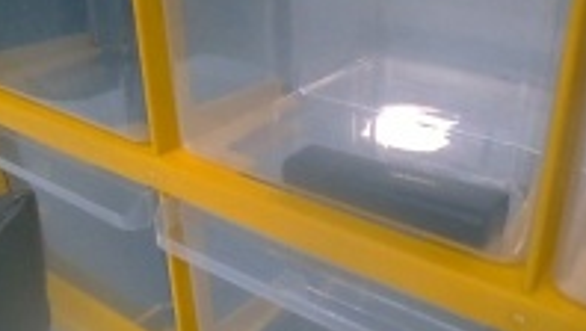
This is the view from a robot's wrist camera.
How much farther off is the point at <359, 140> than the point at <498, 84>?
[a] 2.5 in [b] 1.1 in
[b]
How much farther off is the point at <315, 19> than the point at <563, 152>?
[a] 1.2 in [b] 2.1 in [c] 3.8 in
[a]
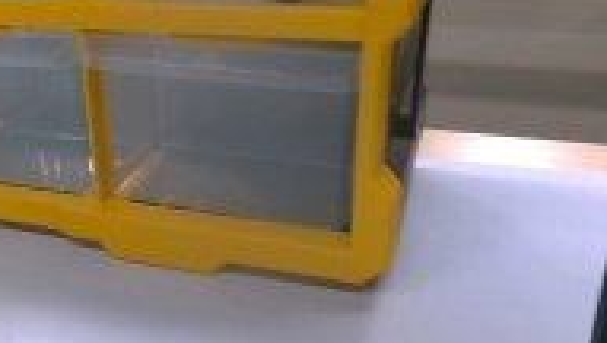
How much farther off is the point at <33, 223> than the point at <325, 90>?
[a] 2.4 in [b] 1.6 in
[a]
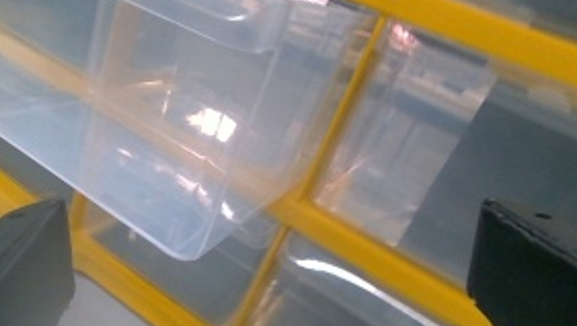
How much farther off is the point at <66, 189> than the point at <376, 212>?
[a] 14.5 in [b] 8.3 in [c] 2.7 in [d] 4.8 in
[c]
